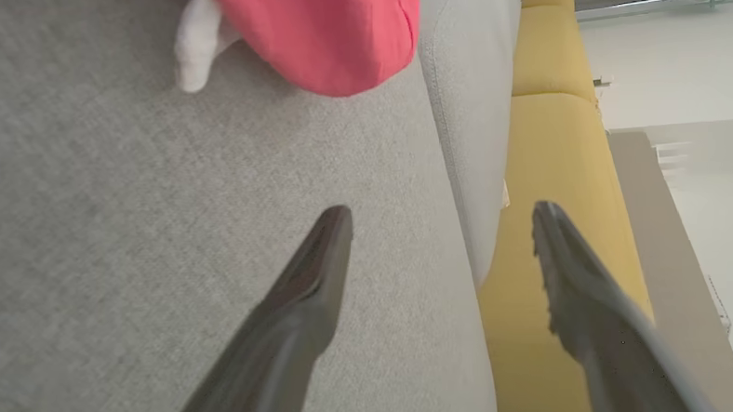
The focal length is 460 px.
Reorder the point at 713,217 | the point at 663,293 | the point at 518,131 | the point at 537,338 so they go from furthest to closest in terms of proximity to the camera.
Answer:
the point at 713,217, the point at 518,131, the point at 663,293, the point at 537,338

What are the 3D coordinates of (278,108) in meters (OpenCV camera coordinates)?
(-0.034, -0.039, 0.186)

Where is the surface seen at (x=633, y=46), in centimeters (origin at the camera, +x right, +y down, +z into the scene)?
(165.5, -99.5, 255.1)

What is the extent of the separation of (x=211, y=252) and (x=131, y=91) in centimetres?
5.4

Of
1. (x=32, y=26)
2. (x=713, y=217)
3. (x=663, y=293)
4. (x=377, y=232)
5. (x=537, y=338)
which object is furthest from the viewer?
(x=713, y=217)

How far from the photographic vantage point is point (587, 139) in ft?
4.42

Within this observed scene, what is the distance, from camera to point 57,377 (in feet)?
0.39

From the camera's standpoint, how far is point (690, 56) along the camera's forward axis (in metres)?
2.25

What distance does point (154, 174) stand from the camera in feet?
0.45

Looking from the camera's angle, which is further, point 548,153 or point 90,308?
point 548,153

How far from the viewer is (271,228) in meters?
0.18

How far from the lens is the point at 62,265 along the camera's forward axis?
4.68 inches

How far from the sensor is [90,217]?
0.12 meters

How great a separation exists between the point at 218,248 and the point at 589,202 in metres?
1.13

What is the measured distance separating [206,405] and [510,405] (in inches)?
41.25

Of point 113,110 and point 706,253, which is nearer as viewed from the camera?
point 113,110

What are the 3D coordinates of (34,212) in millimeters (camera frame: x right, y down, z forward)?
(-74, 1, 113)

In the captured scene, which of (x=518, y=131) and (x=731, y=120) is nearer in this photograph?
(x=518, y=131)

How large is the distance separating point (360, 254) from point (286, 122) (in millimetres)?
86

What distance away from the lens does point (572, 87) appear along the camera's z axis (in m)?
1.66

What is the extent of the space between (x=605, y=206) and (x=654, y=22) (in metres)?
2.52

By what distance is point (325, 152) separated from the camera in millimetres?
217

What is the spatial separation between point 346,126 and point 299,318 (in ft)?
0.55
